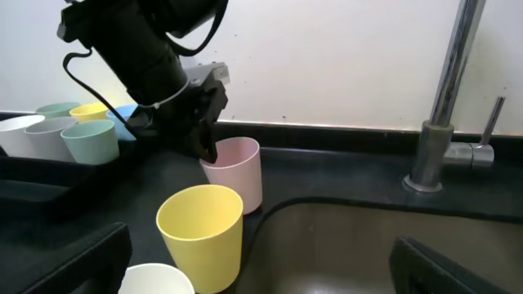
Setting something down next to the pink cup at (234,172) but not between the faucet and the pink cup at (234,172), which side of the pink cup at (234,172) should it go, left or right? Left.
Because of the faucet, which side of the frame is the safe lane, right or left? Left.
